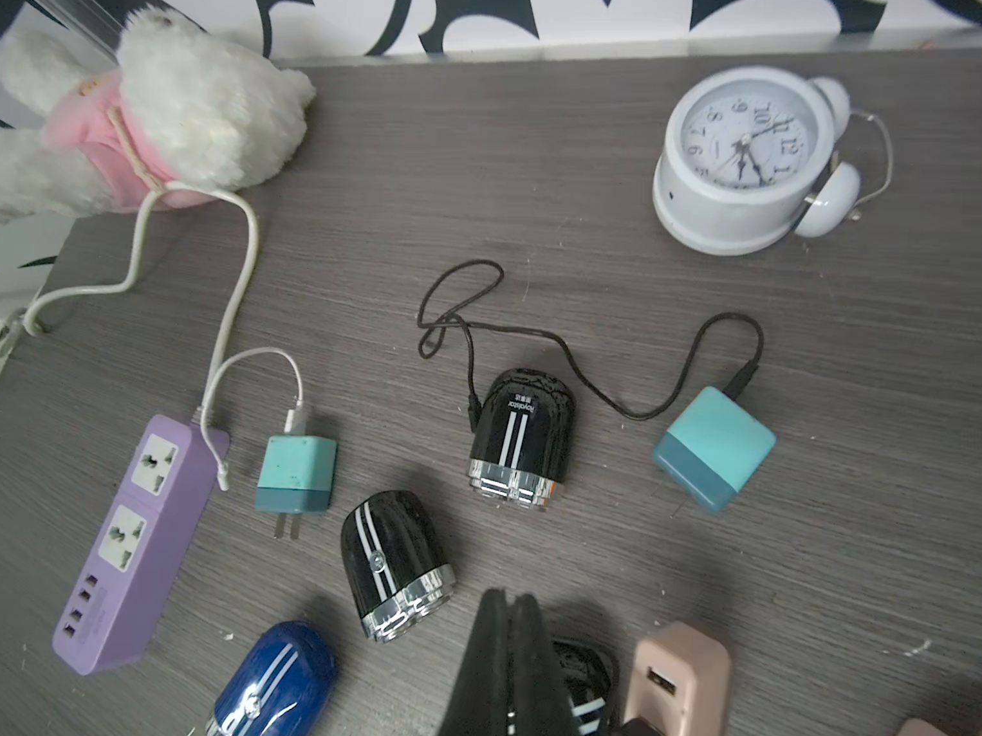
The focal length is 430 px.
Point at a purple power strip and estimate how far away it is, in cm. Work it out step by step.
Location: (113, 610)
Opposite edges: (99, 533), (178, 568)
Span in the image = √((178 − 99)² + (568 − 533)²) = 86 px
Real span ≈ 5.8 cm
Depth = focal length × real span ÷ span in the image = 430 × 5.8 ÷ 86 = 29.0 cm
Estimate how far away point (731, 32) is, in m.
0.320
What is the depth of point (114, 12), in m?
0.498
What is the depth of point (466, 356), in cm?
29.5
